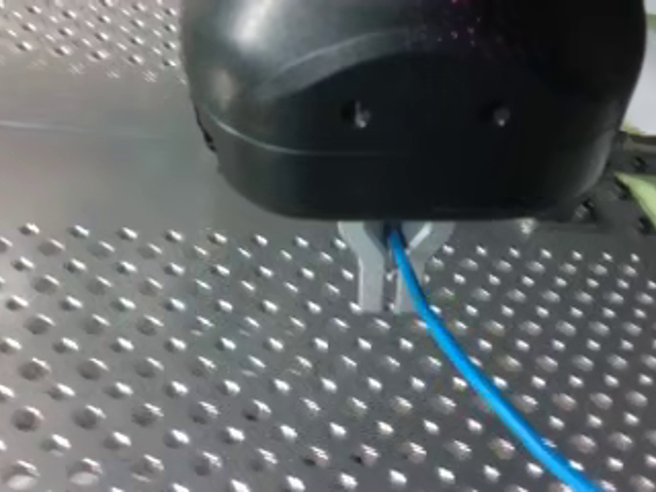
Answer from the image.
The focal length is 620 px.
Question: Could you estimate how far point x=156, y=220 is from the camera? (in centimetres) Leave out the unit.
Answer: 29.6

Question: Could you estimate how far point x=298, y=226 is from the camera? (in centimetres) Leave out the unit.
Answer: 31.5

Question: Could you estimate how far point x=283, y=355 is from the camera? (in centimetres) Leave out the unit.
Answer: 26.1

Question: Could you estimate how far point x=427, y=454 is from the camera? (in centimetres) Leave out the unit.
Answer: 24.5

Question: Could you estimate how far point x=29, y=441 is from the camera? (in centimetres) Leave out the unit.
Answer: 21.5

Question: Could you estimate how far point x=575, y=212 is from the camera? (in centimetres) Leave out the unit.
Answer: 36.9

